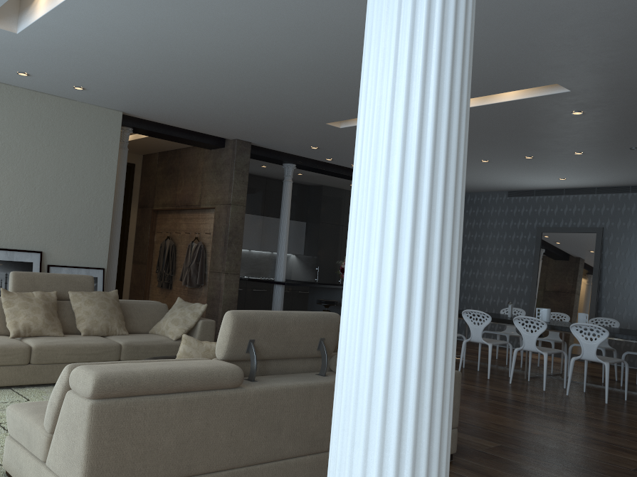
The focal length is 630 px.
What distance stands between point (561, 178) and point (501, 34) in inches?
252

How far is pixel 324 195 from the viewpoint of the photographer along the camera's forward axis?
13523 millimetres

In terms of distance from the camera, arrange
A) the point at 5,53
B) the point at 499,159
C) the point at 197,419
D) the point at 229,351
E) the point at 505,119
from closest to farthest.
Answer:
the point at 197,419 → the point at 229,351 → the point at 5,53 → the point at 505,119 → the point at 499,159

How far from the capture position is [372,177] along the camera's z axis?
2.98ft

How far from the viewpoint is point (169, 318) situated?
6.36 m

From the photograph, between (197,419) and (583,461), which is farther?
(583,461)

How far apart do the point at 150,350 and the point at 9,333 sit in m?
1.23

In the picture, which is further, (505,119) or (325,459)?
(505,119)

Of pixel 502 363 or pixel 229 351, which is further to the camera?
pixel 502 363

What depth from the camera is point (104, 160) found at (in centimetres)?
786

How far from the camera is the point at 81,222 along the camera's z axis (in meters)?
7.68

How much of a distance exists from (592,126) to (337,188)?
7.31 meters

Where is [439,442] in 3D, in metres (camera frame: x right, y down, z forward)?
(0.17, 0.28, 0.88)

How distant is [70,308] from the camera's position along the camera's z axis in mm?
6017

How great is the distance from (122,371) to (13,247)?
17.2 feet

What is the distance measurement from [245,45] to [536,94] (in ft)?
9.26

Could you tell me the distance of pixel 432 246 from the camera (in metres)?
0.89

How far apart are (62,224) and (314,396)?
208 inches

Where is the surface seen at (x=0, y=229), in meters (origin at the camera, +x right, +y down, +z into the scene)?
(-3.58, -0.10, 7.06)

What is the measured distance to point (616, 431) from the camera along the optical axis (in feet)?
18.1

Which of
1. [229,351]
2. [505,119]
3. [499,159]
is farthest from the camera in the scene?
[499,159]

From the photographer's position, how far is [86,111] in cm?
769

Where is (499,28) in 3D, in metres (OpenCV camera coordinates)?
(1.28, -1.50, 4.48)
